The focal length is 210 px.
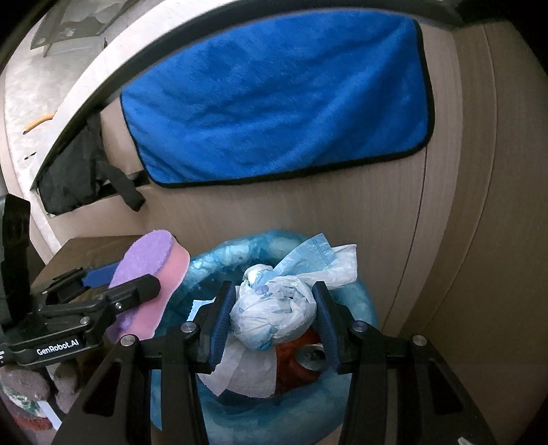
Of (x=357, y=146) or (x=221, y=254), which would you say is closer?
(x=357, y=146)

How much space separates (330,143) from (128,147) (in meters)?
0.284

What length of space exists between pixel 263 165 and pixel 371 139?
0.113 m

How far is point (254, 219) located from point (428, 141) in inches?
8.98

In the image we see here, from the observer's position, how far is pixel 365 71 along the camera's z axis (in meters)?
0.133

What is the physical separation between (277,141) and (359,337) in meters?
0.182

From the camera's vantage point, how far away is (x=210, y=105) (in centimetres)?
18.2

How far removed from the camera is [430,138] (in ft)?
0.499

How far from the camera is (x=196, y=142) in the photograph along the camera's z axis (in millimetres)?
208

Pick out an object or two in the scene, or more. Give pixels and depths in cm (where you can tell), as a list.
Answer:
- black cloth (75,177)
- red can (304,359): 22.7 cm
- sponge (145,254): 15.7 cm

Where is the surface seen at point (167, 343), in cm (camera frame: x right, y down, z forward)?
(-3.9, 4.1, 6.3)

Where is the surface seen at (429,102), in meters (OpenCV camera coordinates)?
(0.150, -0.125, 0.131)

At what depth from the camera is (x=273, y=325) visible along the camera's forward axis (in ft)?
0.306

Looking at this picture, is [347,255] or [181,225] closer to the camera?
[347,255]

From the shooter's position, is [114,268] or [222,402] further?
[114,268]

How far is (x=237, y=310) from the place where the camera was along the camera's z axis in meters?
0.100

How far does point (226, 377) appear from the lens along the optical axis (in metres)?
0.094

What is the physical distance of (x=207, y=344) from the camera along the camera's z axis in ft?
0.224
